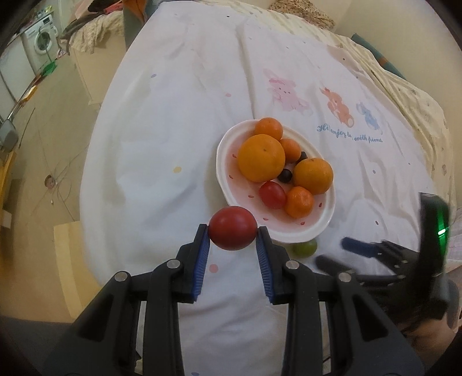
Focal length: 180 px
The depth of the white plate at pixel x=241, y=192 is 234 millimetres.
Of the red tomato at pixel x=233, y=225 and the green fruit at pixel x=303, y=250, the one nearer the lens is the red tomato.
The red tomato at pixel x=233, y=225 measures 32 millimetres across.
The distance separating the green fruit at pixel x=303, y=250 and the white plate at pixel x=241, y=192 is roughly 113 millimetres.
